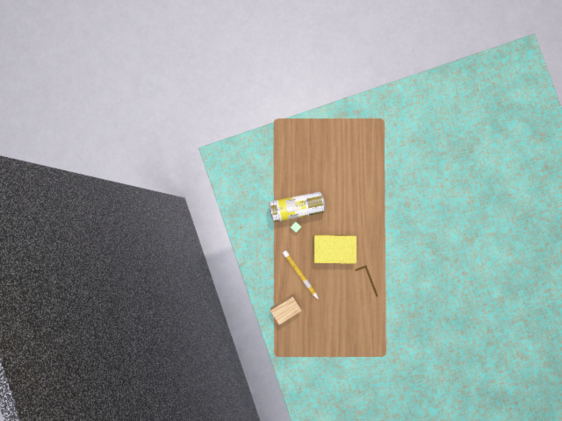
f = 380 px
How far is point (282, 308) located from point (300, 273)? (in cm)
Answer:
9.7cm
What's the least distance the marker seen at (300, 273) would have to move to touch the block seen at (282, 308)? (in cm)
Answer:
3.9cm
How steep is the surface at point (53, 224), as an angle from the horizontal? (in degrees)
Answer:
90 degrees
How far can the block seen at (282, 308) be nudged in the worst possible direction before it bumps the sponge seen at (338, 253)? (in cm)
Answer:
9.7cm
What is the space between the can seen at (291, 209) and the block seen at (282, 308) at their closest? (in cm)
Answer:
18.5cm
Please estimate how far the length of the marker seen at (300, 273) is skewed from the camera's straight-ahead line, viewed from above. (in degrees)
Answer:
33 degrees
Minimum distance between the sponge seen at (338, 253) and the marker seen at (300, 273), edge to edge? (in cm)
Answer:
3.9cm
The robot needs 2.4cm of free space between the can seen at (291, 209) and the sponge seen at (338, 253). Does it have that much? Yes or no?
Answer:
Yes
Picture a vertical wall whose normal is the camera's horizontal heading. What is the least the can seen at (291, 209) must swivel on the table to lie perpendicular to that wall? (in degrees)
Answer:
82 degrees
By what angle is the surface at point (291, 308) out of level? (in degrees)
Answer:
0 degrees
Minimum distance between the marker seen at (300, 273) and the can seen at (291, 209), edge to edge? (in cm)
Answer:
7.6cm
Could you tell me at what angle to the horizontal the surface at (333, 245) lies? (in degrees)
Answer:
0 degrees
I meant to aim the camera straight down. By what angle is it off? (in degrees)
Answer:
1 degree
